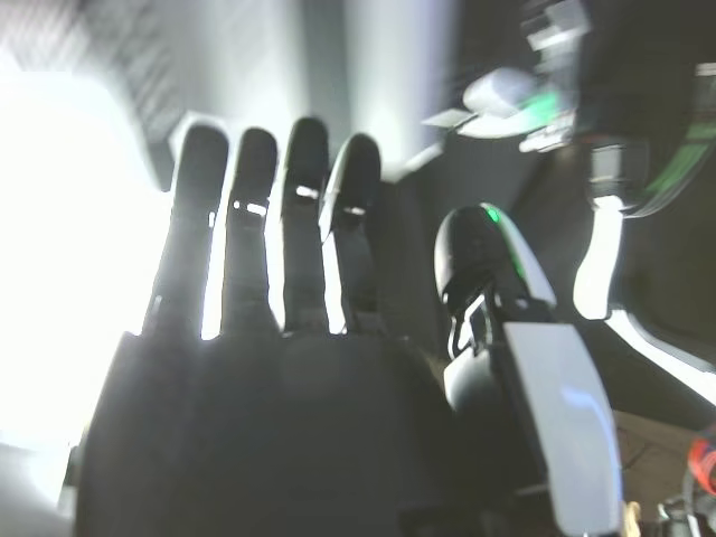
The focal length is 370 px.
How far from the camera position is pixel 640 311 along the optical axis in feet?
2.109

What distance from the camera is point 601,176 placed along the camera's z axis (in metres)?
0.540

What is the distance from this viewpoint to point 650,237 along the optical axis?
2.043 ft

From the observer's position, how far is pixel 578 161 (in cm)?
90.9

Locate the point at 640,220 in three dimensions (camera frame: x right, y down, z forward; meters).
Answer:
(0.456, -0.125, 0.616)

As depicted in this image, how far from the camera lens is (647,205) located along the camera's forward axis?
21.67 inches

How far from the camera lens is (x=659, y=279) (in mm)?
639

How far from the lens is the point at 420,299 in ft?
4.248

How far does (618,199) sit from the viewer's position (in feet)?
1.805

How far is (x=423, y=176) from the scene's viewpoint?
3.512 feet
